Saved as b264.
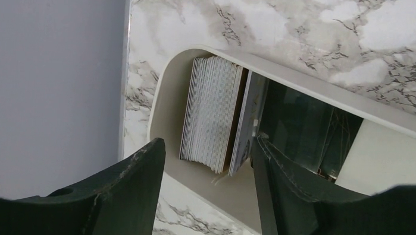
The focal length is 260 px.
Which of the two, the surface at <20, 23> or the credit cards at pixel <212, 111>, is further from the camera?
the surface at <20, 23>

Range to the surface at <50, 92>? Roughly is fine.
29 centimetres

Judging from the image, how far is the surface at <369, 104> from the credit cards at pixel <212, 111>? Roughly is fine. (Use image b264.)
10 centimetres

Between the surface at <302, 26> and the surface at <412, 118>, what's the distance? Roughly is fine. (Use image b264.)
10 centimetres

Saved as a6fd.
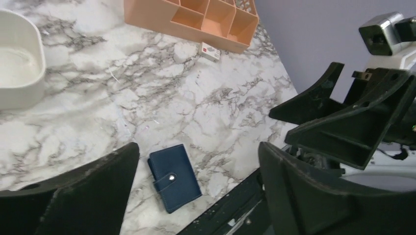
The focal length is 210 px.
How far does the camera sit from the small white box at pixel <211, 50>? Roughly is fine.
53 centimetres

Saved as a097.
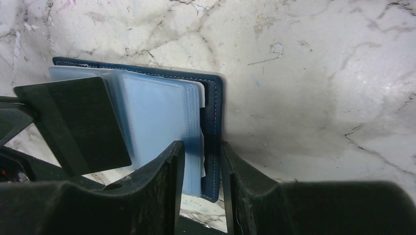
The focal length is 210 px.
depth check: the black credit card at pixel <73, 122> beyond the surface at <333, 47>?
yes

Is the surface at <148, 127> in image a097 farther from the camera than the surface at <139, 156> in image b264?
yes

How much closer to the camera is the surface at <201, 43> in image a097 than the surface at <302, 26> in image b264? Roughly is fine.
8 centimetres

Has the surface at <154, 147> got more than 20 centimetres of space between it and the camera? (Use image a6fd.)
yes

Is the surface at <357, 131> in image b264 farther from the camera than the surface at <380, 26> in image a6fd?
no

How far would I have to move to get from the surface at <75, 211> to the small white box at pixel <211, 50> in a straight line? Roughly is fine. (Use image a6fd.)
50 centimetres

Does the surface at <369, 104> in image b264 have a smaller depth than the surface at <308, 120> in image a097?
no

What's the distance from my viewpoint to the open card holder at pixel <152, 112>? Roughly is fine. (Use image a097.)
15 centimetres

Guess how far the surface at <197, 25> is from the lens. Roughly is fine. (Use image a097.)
12 centimetres

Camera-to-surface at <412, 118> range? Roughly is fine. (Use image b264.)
16 centimetres

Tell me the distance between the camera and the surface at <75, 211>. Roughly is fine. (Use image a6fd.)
8 centimetres

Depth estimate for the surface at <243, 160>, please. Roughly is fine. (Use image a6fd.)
50 centimetres

